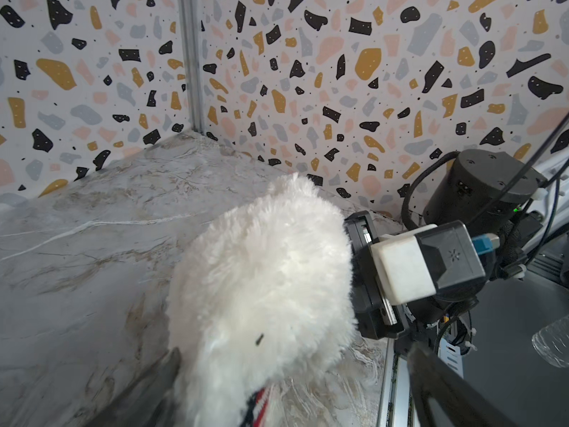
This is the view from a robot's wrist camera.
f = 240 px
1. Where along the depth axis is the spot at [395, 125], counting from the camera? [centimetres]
About 62.1 cm
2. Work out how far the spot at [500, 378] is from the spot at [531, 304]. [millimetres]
About 247 mm
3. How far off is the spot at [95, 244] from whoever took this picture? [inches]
About 17.7 in
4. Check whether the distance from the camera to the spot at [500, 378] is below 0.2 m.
No
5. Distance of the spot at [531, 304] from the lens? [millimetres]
About 523 mm
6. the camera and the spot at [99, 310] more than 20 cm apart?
Yes
